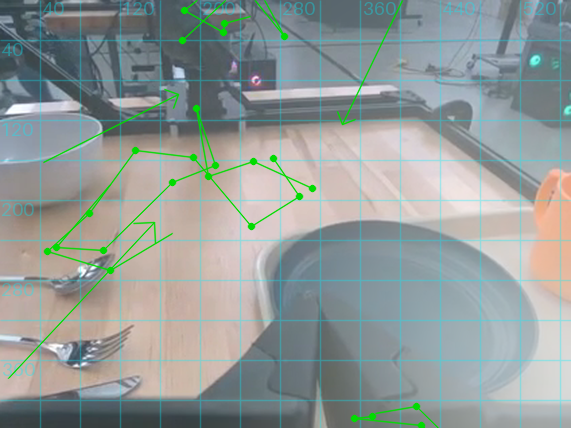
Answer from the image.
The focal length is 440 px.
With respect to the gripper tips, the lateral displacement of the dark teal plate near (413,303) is 10.6 centimeters right.
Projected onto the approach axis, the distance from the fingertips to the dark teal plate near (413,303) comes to 21.9 centimeters.
